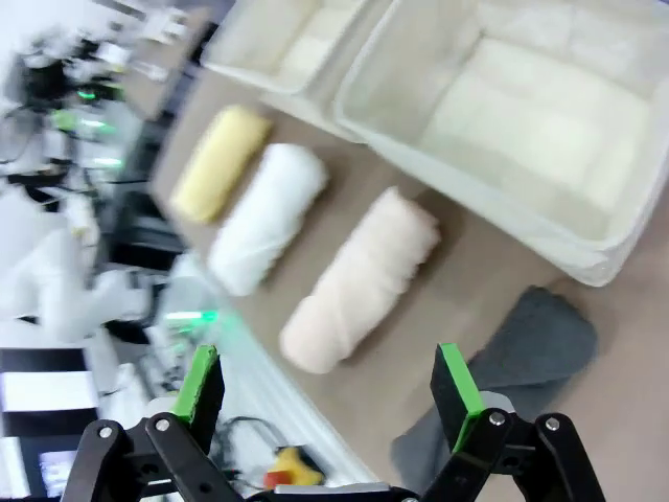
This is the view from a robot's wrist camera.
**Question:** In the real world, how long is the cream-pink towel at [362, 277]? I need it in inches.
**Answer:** 8.4in

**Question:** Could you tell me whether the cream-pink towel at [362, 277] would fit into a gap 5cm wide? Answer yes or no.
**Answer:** no

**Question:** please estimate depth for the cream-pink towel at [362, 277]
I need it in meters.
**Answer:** 0.370m

